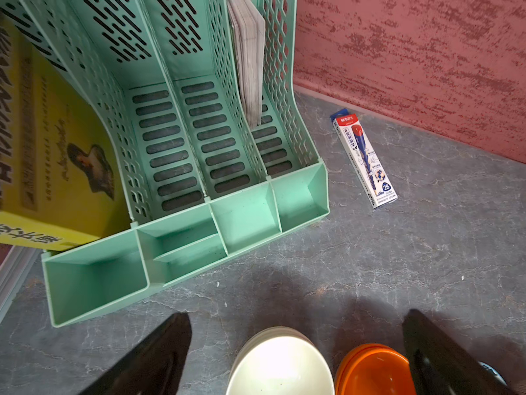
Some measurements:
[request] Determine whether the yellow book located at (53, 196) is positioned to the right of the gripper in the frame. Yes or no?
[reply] no
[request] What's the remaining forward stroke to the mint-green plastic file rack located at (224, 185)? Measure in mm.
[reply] approximately 271 millimeters
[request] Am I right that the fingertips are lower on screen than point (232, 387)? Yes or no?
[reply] no
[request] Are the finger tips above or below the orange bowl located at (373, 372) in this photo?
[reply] above
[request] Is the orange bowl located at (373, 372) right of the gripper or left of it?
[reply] right
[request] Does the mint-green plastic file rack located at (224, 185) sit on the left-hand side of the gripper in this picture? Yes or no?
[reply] yes
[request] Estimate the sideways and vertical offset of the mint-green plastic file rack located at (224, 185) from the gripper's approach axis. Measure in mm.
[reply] 118 millimeters left, 64 millimeters down
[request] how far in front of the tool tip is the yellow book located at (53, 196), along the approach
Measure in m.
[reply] approximately 0.106 meters
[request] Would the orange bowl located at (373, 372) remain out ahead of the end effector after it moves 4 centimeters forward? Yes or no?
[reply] yes
